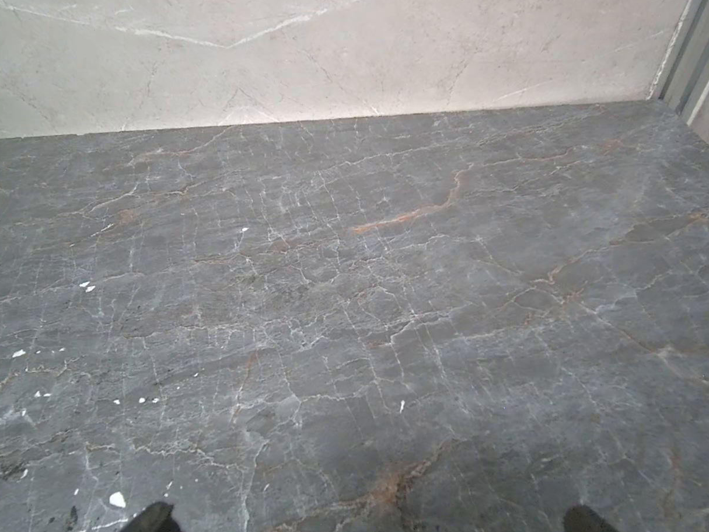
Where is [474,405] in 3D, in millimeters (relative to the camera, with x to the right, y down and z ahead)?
(58, 64, 184)

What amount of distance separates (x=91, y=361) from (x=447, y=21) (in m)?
0.385

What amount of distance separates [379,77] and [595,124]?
210 millimetres

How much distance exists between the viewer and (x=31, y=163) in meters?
0.396

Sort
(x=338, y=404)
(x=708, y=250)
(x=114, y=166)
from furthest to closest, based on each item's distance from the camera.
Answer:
(x=114, y=166) > (x=708, y=250) > (x=338, y=404)

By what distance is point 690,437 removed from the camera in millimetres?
163

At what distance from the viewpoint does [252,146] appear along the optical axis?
377 mm

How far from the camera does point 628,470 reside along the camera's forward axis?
15.7 cm

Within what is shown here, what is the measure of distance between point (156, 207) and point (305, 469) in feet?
0.794

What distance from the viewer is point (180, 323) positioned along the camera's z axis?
0.787 ft

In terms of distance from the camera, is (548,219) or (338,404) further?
(548,219)

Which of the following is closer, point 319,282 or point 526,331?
point 526,331

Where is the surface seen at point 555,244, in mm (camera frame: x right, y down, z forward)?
(133, -12, 254)

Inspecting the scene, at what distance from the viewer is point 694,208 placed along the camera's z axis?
0.265 m

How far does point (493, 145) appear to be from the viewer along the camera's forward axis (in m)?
0.344

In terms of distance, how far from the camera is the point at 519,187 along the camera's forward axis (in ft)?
0.983

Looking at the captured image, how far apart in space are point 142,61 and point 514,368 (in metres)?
0.436

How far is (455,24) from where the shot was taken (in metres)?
0.381

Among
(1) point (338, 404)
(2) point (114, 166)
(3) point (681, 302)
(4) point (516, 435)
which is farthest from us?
(2) point (114, 166)

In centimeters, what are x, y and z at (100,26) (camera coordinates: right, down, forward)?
(-23.8, -20.8, 39.9)

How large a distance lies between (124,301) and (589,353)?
0.277m

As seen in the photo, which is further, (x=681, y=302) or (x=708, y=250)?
(x=708, y=250)

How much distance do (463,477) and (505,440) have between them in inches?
1.02
